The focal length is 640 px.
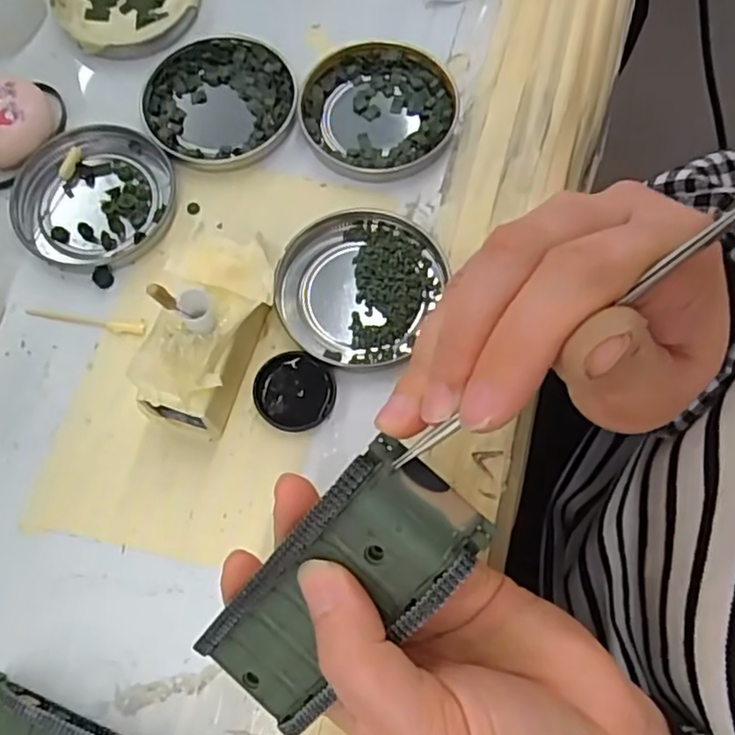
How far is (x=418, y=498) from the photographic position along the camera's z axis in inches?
6.92

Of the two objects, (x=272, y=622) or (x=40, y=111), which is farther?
(x=40, y=111)

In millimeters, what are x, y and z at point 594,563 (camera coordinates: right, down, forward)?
(116, 101, 326)

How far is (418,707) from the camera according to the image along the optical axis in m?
0.160

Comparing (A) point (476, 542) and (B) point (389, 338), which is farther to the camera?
(B) point (389, 338)

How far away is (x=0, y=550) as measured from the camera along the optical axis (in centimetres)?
25.9

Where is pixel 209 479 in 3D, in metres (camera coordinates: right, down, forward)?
(-0.069, 0.049, 0.272)

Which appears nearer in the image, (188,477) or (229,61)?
(188,477)

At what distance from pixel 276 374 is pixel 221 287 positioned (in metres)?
0.046

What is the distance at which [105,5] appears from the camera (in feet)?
1.206

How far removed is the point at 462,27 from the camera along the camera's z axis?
0.365 metres

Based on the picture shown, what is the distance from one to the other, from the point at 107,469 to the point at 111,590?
52 mm

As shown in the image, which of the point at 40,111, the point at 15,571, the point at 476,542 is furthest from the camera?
the point at 40,111

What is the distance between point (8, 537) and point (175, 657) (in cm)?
8.9

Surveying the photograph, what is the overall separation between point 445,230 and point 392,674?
0.213 m

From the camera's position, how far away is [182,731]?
23.6 centimetres

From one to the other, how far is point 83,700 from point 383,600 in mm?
148

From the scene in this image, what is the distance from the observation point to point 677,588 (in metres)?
0.233

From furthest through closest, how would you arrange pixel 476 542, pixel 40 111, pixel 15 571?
pixel 40 111, pixel 15 571, pixel 476 542

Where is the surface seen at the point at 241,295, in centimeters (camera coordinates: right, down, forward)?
(-5.3, -2.9, 26.7)

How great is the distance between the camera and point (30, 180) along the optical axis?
320 millimetres

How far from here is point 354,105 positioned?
0.343m

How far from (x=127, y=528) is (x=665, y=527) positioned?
0.720 ft
